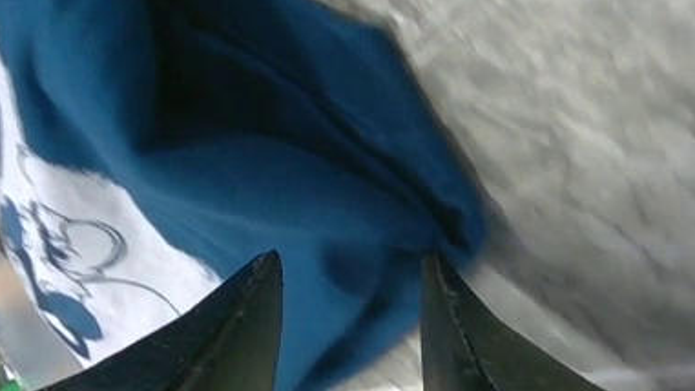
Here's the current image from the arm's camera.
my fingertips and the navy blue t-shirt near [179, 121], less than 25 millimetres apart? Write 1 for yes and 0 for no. 0
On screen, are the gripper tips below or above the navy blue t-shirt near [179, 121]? below
